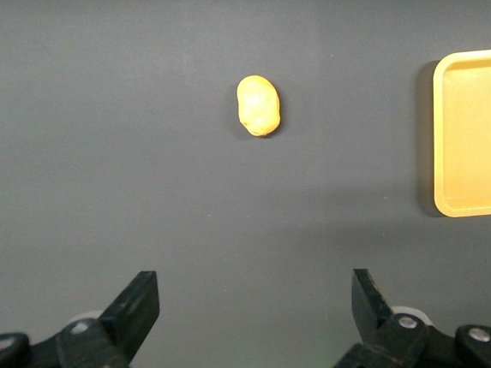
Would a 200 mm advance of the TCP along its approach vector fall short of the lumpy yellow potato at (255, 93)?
yep
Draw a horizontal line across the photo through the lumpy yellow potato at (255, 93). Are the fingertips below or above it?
below
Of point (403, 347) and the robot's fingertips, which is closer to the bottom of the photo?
point (403, 347)
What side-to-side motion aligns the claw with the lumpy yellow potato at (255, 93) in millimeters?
22 to the left
